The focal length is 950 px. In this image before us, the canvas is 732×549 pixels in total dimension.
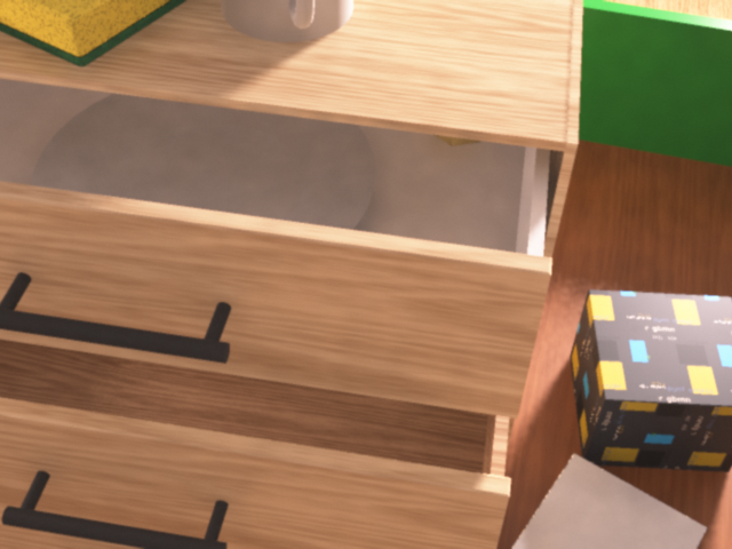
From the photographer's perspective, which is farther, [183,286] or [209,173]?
[209,173]

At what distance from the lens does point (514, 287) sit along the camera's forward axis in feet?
1.500

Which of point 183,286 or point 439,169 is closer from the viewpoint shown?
point 183,286

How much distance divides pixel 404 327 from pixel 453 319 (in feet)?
0.090

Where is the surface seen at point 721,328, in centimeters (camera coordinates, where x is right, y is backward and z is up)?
(30.2, -80.3, -4.6)

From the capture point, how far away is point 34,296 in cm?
52.8

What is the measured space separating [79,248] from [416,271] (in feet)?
0.576

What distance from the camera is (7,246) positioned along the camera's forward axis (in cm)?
50.2

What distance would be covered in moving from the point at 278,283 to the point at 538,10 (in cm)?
25.3

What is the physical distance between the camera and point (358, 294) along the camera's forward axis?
480 millimetres

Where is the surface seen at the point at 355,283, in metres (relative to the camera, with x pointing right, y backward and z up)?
(-0.005, -0.475, -0.004)

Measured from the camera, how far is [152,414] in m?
0.681

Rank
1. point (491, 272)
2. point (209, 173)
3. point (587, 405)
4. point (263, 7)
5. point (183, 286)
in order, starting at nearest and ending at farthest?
point (491, 272) < point (183, 286) < point (263, 7) < point (209, 173) < point (587, 405)

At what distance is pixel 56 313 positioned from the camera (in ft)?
1.759

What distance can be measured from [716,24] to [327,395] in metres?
0.608

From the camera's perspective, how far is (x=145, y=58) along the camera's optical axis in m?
0.547

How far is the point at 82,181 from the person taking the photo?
0.645 meters
